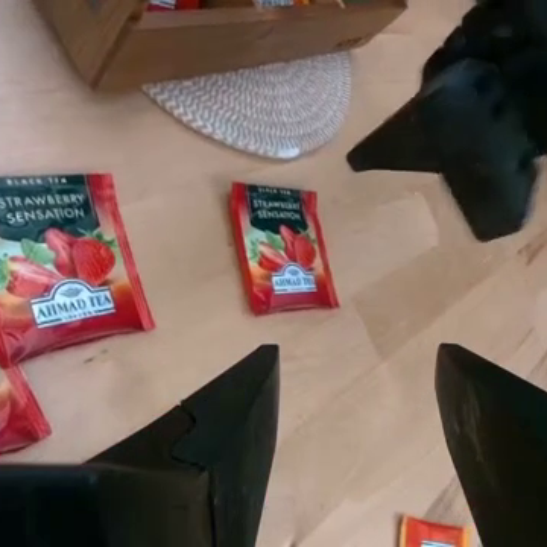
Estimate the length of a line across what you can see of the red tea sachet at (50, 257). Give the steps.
Real size ≈ 7.3 cm
Opposite edges: (28, 177), (75, 342)
Size in the image = √((75 - 28)² + (342 - 177)²) = 172 px
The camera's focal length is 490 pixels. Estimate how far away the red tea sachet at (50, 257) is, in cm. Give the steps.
Depth = focal length × real size / size in the image = 490 × 7.3 / 172 = 20.8 cm
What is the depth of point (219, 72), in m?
0.29
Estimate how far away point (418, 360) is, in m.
0.34
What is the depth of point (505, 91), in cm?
15.5
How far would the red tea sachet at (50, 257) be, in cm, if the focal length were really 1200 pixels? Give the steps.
Depth = focal length × real size / size in the image = 1200 × 7.3 / 172 = 50.9 cm
